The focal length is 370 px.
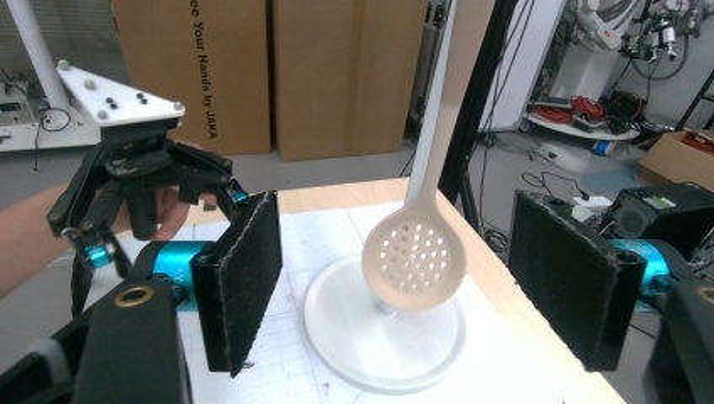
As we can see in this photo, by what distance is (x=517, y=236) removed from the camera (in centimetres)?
10.7

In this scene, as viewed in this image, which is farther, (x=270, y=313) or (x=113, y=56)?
(x=113, y=56)

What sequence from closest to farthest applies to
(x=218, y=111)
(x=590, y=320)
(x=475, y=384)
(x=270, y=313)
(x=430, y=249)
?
1. (x=590, y=320)
2. (x=430, y=249)
3. (x=475, y=384)
4. (x=270, y=313)
5. (x=218, y=111)

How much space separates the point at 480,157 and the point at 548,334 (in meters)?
1.987

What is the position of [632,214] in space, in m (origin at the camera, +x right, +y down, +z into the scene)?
(1.060, 0.051, 1.397)

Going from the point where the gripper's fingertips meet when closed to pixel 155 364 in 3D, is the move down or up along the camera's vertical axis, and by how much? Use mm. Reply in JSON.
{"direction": "down", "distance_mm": 16}

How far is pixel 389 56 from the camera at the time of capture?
6.130 feet

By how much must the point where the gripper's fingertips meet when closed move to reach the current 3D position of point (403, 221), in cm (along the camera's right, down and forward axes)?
(3.0, 1.0, 19.5)

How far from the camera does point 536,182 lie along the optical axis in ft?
7.049

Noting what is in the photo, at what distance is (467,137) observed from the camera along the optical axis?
1466 millimetres

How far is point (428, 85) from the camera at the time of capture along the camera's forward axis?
211.3cm

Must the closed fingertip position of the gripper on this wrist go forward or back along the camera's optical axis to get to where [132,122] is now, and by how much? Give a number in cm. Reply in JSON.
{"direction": "forward", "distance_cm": 15.7}

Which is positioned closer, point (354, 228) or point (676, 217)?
point (354, 228)

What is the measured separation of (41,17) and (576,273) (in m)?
2.952

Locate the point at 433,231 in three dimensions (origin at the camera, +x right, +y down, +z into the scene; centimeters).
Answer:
(6.4, 2.5, 30.5)

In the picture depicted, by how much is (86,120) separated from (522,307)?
229.4 cm

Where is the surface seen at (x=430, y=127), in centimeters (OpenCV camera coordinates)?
(5.9, -6.0, 29.4)

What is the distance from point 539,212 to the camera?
0.300 feet

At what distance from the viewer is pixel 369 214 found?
643mm

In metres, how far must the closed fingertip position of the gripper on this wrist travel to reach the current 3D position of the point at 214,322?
0.057

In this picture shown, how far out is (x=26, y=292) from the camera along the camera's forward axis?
4.105ft

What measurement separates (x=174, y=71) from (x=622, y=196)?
1973 mm

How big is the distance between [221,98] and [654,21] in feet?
8.971

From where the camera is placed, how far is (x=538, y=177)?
2.199m

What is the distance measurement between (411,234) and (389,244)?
20 mm

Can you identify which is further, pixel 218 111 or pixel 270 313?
pixel 218 111

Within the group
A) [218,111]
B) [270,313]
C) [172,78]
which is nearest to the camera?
[270,313]
